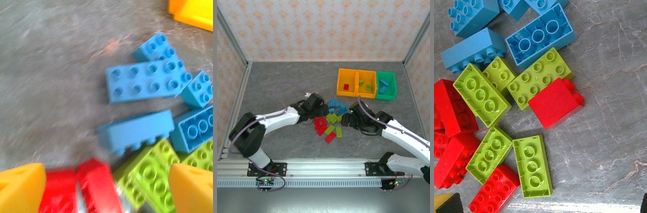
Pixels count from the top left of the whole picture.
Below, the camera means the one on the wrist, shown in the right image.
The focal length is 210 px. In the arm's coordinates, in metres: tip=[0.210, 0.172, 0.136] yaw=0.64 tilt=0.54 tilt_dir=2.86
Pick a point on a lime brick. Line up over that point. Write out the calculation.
Lime brick: pixel (532, 164)
Where the gripper would land: (592, 156)
Gap right in the image ~ -0.063 m
Gap up in the image ~ -0.011 m
Image right, in the arm's axes = (cos(yaw), sin(yaw)) = (cos(0.64), sin(0.64)) = (0.802, 0.597)
Image up, in the arm's axes = (-sin(yaw), cos(yaw)) = (-0.597, 0.802)
Move = gap right * image right + gap up * image up = -0.063 * (0.802, 0.597) + (-0.011) * (-0.597, 0.802) = (-0.044, -0.046) m
Goal = tip + move = (0.210, 0.172) + (-0.044, -0.046) = (0.166, 0.126) m
Length of the move = sqrt((-0.044)**2 + (-0.046)**2) = 0.064 m
Already lined up (within 0.02 m)? 0.064 >= 0.02, so no
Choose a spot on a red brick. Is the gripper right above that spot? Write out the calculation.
Red brick: pixel (493, 194)
Where the gripper would land: (592, 156)
Gap right in the image ~ -0.104 m
Gap up in the image ~ -0.045 m
Image right, in the arm's axes = (cos(yaw), sin(yaw)) = (cos(0.64), sin(0.64)) = (0.802, 0.597)
Image up, in the arm's axes = (-sin(yaw), cos(yaw)) = (-0.597, 0.802)
Move = gap right * image right + gap up * image up = -0.104 * (0.802, 0.597) + (-0.045) * (-0.597, 0.802) = (-0.057, -0.098) m
Goal = tip + move = (0.210, 0.172) + (-0.057, -0.098) = (0.153, 0.074) m
Length of the move = sqrt((-0.057)**2 + (-0.098)**2) = 0.113 m
Lined up (within 0.02 m)? 0.113 >= 0.02, so no
